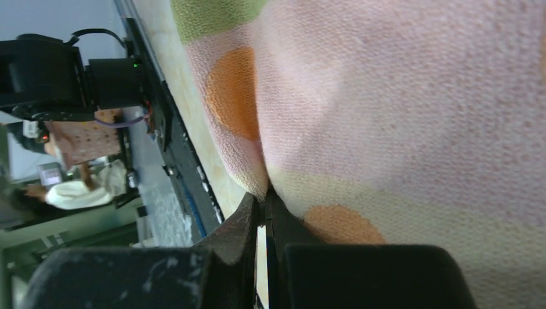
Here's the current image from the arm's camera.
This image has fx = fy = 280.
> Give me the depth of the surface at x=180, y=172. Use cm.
33.2
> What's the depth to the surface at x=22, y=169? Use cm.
252.9
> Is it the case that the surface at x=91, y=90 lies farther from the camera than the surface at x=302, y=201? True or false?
true
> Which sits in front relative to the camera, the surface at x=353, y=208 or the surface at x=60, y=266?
surface at x=60, y=266
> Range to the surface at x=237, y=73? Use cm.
12.2
